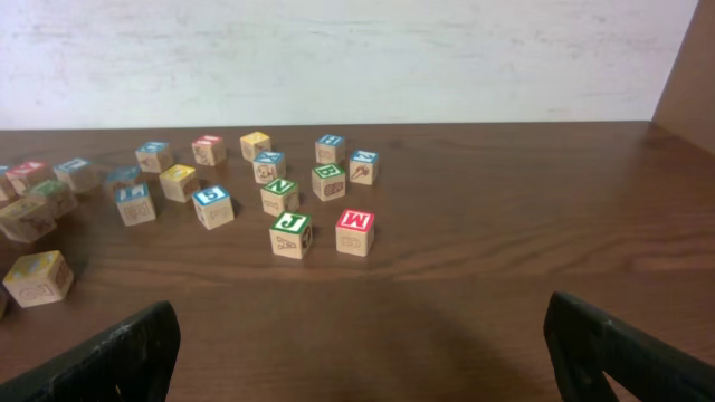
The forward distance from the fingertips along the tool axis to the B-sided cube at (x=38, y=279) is 152 mm.
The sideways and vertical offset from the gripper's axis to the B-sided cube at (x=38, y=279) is 243 mm left and 100 mm down.
